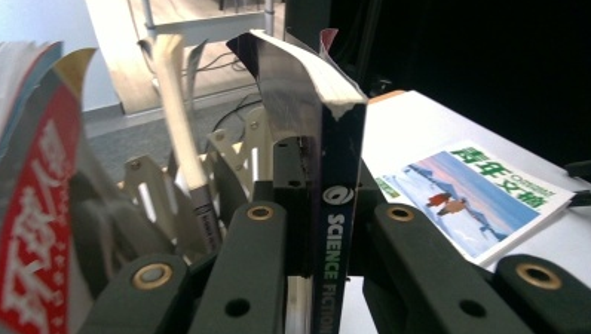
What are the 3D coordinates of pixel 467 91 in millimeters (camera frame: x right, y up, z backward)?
(820, 362, -1547)

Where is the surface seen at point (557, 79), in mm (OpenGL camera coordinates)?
(972, 325, -1201)

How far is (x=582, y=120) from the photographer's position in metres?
1.17

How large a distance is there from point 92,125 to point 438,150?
1730 mm

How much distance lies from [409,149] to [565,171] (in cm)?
28.4

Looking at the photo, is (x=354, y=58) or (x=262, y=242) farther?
(x=354, y=58)

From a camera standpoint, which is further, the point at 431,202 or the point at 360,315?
the point at 431,202

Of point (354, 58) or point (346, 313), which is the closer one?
point (346, 313)

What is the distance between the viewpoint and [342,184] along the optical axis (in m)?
0.07

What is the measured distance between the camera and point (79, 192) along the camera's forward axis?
8.05 inches

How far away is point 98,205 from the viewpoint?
0.24m

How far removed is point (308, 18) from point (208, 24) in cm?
62.0

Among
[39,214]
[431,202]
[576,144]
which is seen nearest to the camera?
[39,214]

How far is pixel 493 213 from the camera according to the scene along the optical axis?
1.547 feet

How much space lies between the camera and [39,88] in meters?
0.17

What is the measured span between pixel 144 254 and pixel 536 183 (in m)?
0.58

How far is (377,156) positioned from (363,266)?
0.52m

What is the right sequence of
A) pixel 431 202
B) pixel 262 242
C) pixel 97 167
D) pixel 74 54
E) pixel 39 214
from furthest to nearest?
pixel 431 202
pixel 97 167
pixel 74 54
pixel 39 214
pixel 262 242

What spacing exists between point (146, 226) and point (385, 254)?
315 millimetres

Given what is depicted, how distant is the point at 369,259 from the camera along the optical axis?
8.2cm

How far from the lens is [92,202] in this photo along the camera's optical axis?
0.736 feet

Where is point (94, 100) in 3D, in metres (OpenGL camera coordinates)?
(-1.038, 0.345, -1.637)

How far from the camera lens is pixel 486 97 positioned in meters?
1.48
